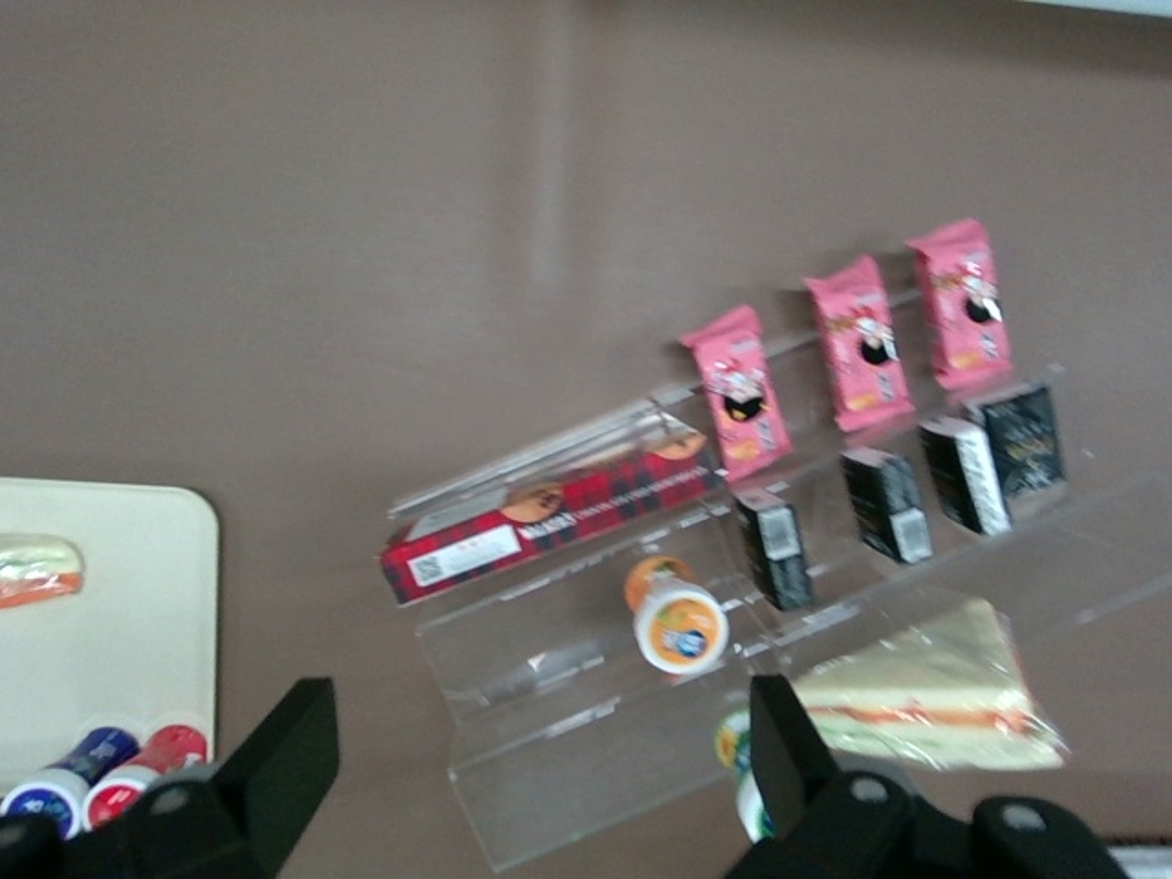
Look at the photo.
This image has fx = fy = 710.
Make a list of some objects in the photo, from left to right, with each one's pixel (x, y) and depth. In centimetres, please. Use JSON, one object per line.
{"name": "blue bottle", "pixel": [59, 790], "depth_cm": 50.8}
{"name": "white tray", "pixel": [134, 651], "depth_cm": 58.1}
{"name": "orange and white cup", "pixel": [173, 748], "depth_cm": 56.8}
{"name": "red cookie box", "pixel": [497, 530], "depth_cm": 48.2}
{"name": "clear acrylic display stand", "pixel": [564, 733], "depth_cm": 46.9}
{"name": "orange and white cup", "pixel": [680, 627], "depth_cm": 43.6}
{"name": "pink snack packet", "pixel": [753, 434], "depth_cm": 53.4}
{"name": "small black box", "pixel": [768, 524], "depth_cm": 46.1}
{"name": "pink snack packet", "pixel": [852, 308], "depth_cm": 52.9}
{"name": "small black box", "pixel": [881, 486], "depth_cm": 46.5}
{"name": "wrapped sandwich", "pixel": [949, 691], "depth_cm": 39.1}
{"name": "pink snack packet", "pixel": [956, 270], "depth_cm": 53.1}
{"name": "small black box", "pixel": [965, 480], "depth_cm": 47.2}
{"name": "small black box", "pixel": [1019, 420], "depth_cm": 49.0}

